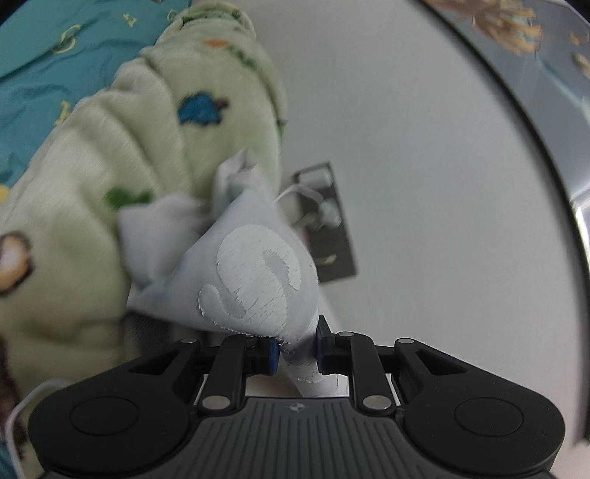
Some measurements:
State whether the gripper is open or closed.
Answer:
The gripper is mostly closed, pinching a piece of cloth between its fingers.
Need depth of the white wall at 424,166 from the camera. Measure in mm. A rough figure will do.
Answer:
It's about 507 mm away.
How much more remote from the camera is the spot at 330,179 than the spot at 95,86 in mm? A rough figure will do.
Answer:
286 mm, approximately.
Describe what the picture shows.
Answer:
A black gripper holds a white and grey cloth beside a pale green patterned blanket and a teal sheet, with a white wall and an electrical socket behind.
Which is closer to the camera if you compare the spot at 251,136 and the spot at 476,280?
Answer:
The spot at 251,136 is in front.
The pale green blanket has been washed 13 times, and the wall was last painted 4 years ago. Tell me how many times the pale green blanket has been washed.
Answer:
The pale green blanket has been washed 13 times.
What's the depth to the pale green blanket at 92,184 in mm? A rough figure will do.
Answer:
Roughly 139 mm from the viewpoint.
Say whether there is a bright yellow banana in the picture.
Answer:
No, there isn't.
